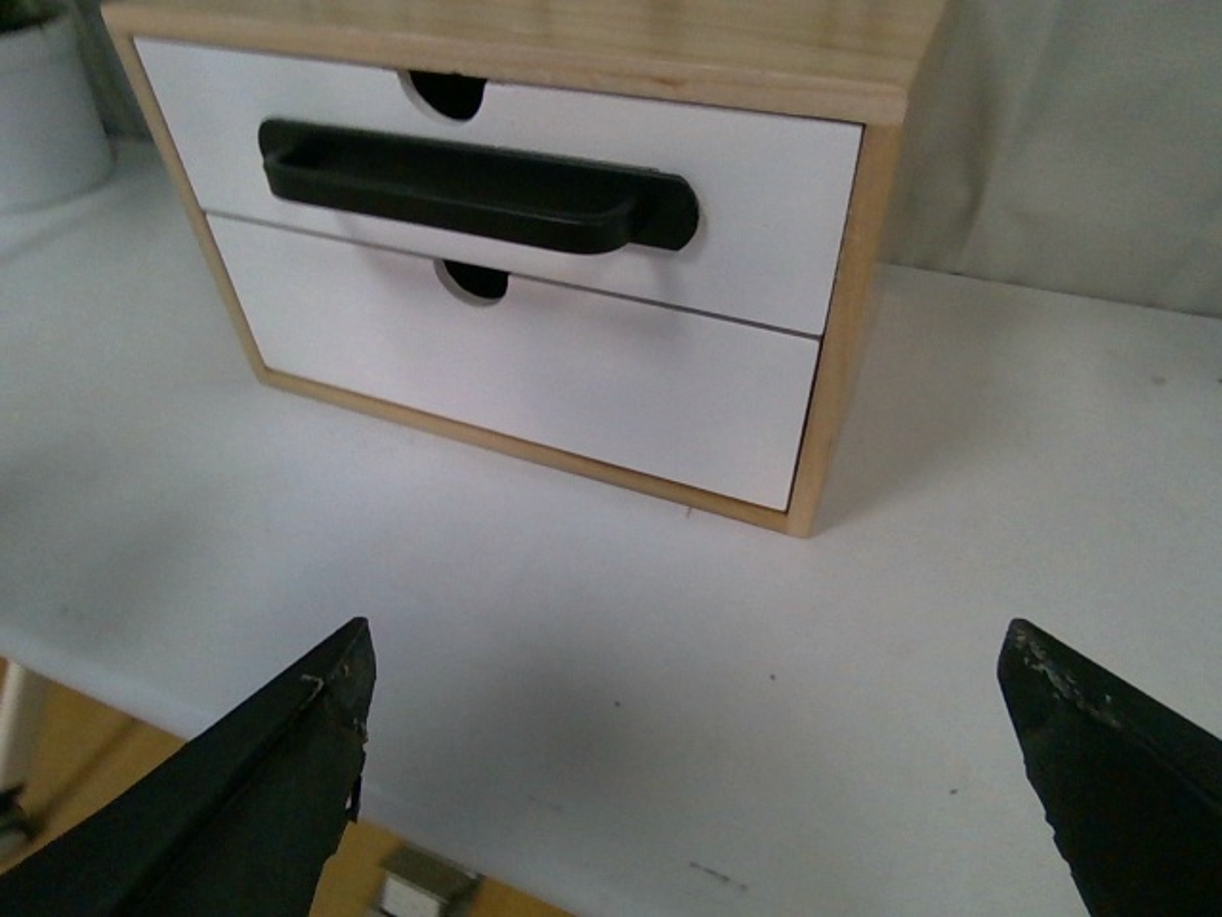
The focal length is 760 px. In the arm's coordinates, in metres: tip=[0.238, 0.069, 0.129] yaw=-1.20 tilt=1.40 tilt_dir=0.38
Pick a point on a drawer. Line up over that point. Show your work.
Drawer: pixel (770, 176)
Going straight down, the gripper lands: below the picture
Error right in the picture ≈ 0.046 m
Error up in the picture ≈ 0.201 m
Picture right, in the arm's axes = (cos(yaw), sin(yaw)) = (cos(-1.20), sin(-1.20)) = (0.362, -0.932)
Picture up, in the arm's axes = (-sin(yaw), cos(yaw)) = (0.932, 0.362)
Move = error right · picture right + error up · picture up = 0.046 · (0.362, -0.932) + 0.201 · (0.932, 0.362) = (0.204, 0.030) m
Target = tip + move = (0.238, 0.069) + (0.204, 0.030) = (0.442, 0.099) m
Length of the move = √(0.204² + 0.030²) = 0.206 m
Lined up to begin with (within 0.02 m)? 0.206 ≥ 0.02, so no
